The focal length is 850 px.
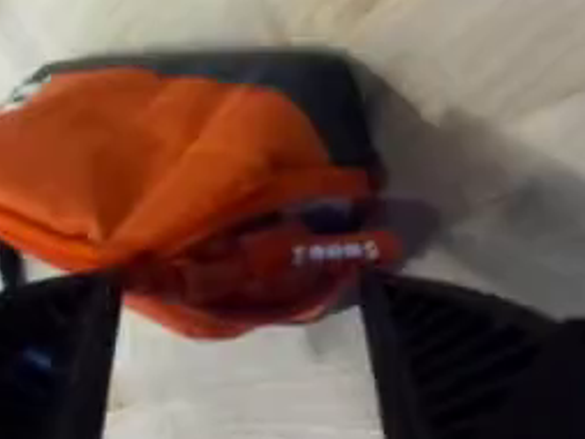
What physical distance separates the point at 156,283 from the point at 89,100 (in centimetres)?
8.1

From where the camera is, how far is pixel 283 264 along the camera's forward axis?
8.73 inches

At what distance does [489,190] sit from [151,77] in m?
0.116

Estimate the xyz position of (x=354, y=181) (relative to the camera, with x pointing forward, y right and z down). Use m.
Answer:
(0.229, 0.016, -0.010)

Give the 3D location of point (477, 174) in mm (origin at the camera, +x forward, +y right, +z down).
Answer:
(220, 47, -12)

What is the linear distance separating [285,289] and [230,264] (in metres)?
0.016

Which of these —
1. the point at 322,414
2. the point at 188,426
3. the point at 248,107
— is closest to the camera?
the point at 248,107

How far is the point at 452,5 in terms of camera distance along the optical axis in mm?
214

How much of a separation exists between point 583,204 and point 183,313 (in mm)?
101

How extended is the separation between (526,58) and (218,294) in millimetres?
95

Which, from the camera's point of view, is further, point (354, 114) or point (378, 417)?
point (378, 417)

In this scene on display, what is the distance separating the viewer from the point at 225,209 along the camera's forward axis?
21.8 centimetres

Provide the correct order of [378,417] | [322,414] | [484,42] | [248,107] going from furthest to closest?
[322,414] → [378,417] → [248,107] → [484,42]

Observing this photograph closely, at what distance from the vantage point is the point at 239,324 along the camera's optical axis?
0.220m

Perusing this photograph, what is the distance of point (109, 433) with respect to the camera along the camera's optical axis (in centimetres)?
45.4

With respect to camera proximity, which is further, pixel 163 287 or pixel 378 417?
pixel 378 417

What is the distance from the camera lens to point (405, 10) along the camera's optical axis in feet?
0.740

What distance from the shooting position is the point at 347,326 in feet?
0.900

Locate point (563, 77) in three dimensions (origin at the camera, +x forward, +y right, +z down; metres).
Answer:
(0.195, 0.060, -0.032)

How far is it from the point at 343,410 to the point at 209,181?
10.6cm

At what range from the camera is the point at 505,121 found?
210mm

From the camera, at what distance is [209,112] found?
24.5 centimetres
